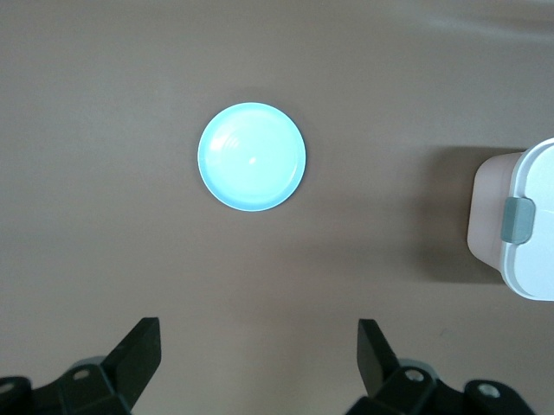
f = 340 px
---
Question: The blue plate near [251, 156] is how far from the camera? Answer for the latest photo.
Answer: 59.2 centimeters

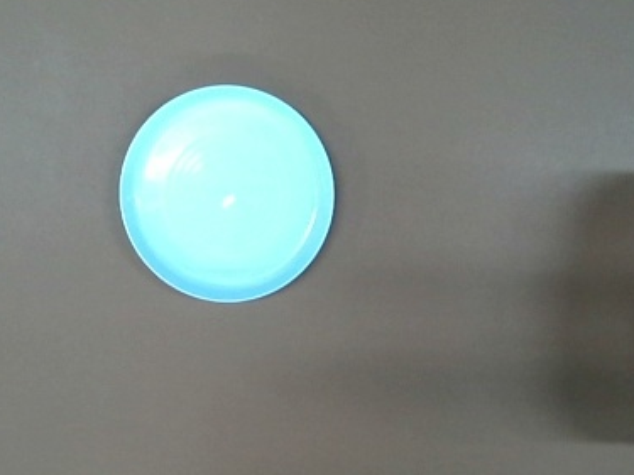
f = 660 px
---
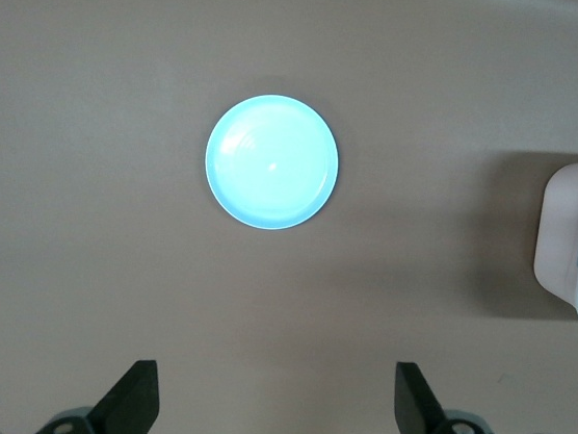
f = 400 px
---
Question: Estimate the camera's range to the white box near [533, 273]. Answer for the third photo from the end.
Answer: 48.2 centimeters

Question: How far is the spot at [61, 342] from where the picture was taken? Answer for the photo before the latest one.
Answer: 58.6 centimeters

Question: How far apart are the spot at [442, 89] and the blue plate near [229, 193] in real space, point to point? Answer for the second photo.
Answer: 21.1 centimeters

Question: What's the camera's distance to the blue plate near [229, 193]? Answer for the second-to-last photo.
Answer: 58.5 centimeters

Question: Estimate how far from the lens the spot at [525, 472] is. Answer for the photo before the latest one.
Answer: 63.0 centimeters

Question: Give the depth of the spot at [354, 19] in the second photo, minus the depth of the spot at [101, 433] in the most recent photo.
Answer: 48.3 centimeters

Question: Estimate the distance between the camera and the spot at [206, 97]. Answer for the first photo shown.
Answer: 58.3 centimeters

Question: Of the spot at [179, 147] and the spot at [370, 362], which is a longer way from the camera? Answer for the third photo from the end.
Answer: the spot at [179, 147]

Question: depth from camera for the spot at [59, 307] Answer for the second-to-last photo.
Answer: 58.5 centimeters

